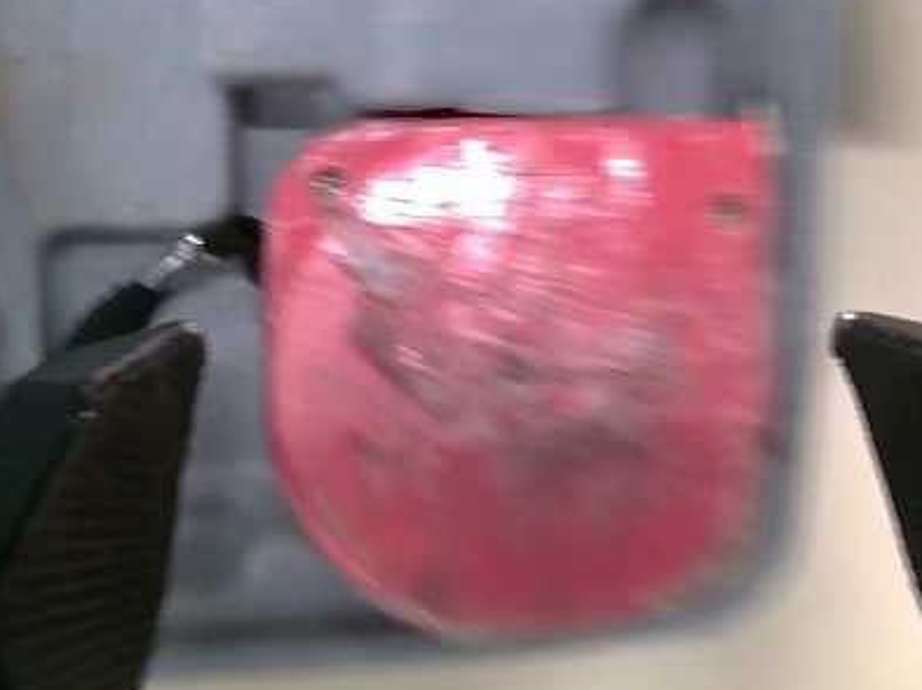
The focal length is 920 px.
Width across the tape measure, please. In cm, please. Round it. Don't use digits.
six centimetres
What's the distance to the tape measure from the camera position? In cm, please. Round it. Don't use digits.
ten centimetres
